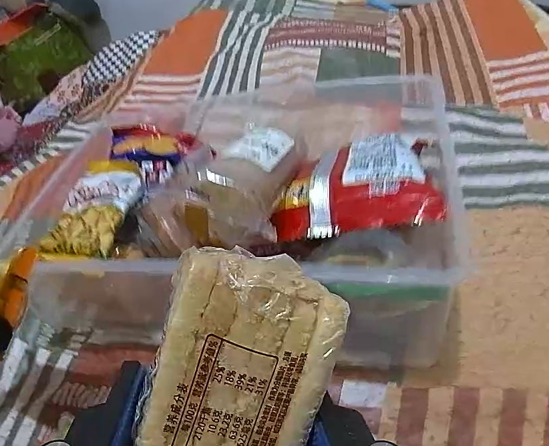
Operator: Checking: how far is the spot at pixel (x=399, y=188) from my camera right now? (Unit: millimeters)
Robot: I'd say 181 mm.
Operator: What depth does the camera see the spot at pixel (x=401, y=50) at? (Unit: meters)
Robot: It's 0.531 m away.
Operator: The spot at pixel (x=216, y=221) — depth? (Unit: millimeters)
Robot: Close to 175 mm.
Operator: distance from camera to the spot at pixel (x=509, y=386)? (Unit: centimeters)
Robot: That's 15.8 cm.
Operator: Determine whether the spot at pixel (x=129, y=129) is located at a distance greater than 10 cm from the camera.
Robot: yep
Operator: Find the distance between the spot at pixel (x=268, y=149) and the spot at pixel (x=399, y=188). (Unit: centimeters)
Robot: It comes to 7.2 cm.
